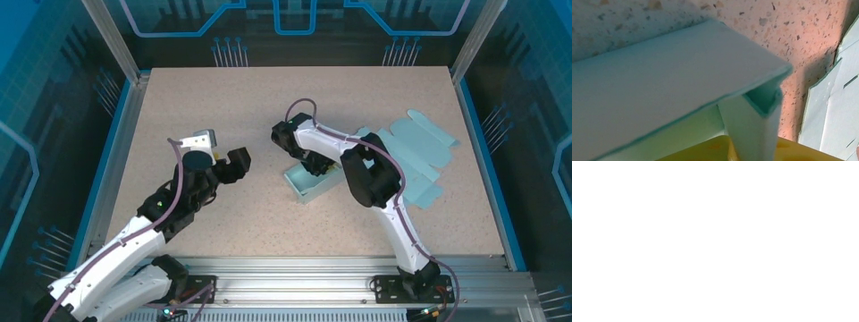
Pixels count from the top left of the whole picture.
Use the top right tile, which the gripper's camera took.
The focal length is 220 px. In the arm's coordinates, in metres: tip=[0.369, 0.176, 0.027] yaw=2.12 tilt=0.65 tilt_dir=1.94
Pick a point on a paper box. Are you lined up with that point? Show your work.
Paper box: at (675, 89)
Going straight down, the gripper lands at: (727, 123)
Offset right in the picture ≈ -0.027 m
Offset up in the picture ≈ 0.050 m
Picture right, in the arm's axes = (cos(yaw), sin(yaw)) = (cos(2.12), sin(2.12)) = (-0.522, 0.853)
Picture up, in the arm's axes = (-sin(yaw), cos(yaw)) = (-0.853, -0.522)
Move = offset right * picture right + offset up * picture up = -0.027 * (-0.522, 0.853) + 0.050 * (-0.853, -0.522) = (-0.029, -0.049) m
Target = tip + move = (0.369, 0.176) + (-0.029, -0.049) = (0.340, 0.127) m
Length of the move = sqrt((-0.029)^2 + (-0.049)^2) = 0.057 m
Lined up (within 0.02 m)? 0.057 >= 0.02, so no
